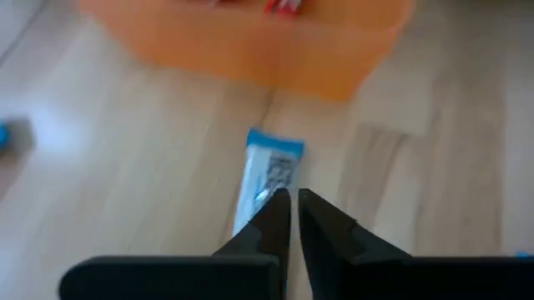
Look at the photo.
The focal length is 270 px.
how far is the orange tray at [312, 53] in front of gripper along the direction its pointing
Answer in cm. 4.4 cm.
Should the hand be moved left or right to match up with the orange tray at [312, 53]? Right.
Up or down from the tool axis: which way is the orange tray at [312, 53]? Up.
